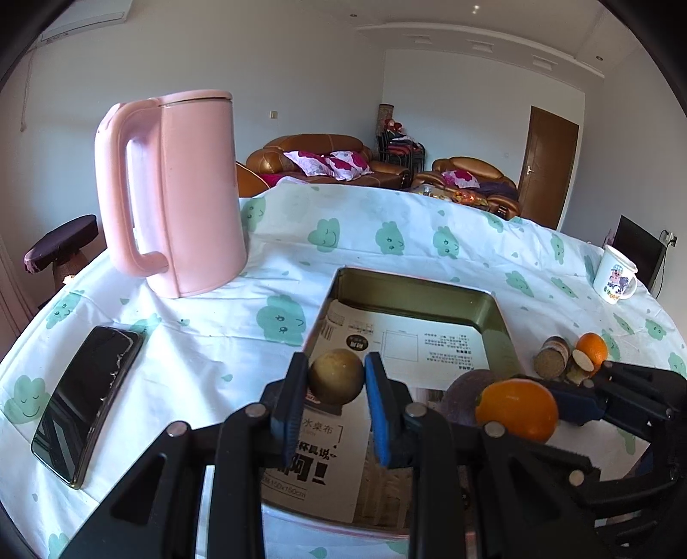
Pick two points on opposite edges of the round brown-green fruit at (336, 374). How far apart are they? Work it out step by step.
True size ≈ 2.5 cm
Opposite edges: (336, 349), (336, 405)
Apparent size = 405 - 349 = 56 px
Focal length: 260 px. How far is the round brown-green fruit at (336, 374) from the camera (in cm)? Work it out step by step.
Distance from the camera = focal length * true size / apparent size = 260 * 2.5 / 56 = 11.6 cm
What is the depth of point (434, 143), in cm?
367.7
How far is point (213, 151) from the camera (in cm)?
21.2
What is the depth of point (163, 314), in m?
0.223
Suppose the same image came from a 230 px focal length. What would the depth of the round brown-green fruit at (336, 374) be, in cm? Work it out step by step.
Distance from the camera = focal length * true size / apparent size = 230 * 2.5 / 56 = 10.3 cm
